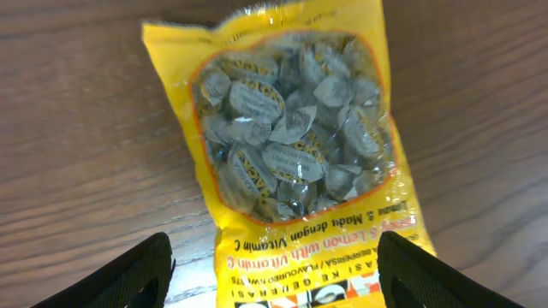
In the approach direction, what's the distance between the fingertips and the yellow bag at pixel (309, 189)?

Approximately 29 mm

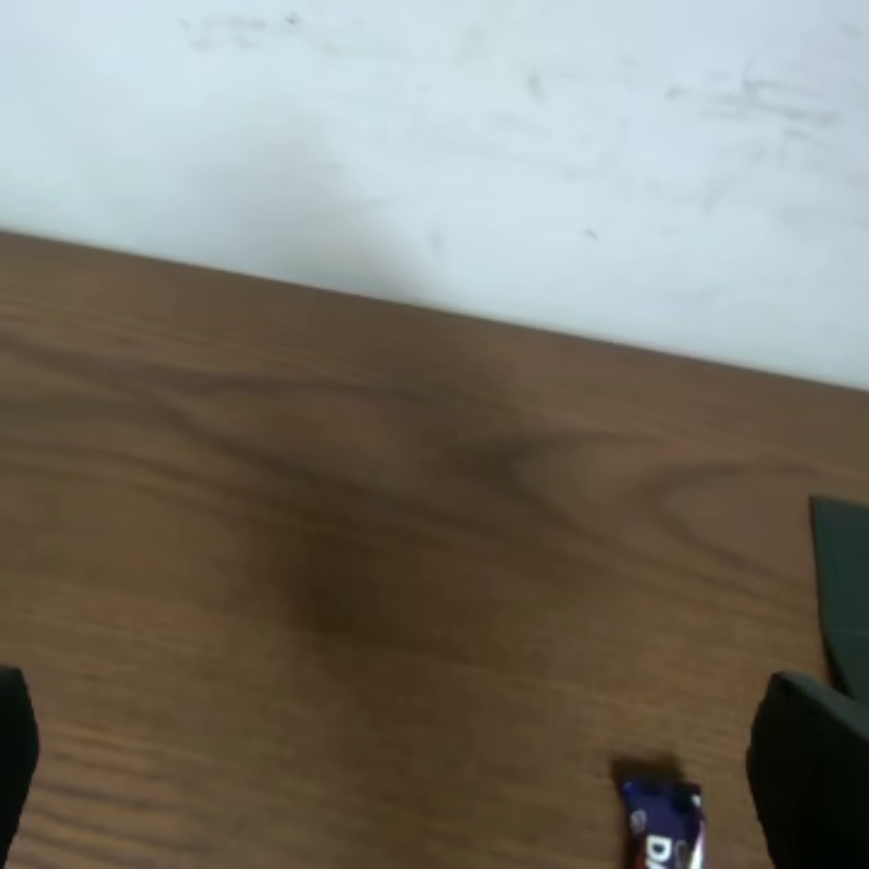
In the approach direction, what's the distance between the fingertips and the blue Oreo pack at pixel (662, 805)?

Approximately 157 mm

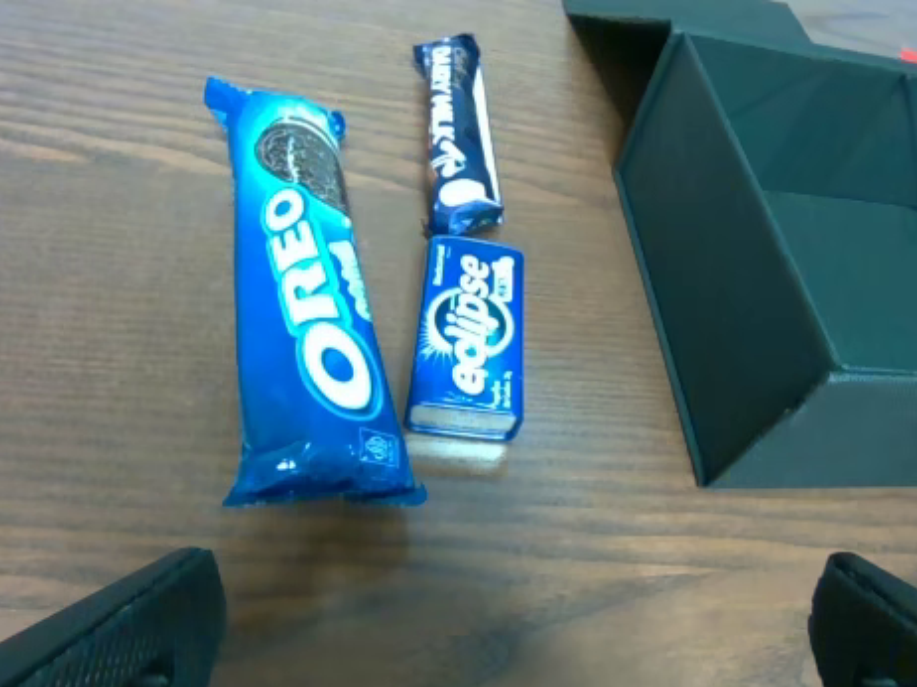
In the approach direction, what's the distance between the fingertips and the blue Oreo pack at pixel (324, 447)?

Approximately 80 mm

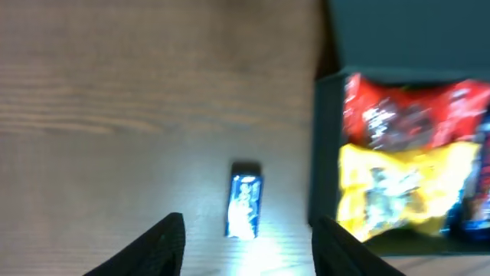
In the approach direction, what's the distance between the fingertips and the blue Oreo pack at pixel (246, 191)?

Approximately 160 mm

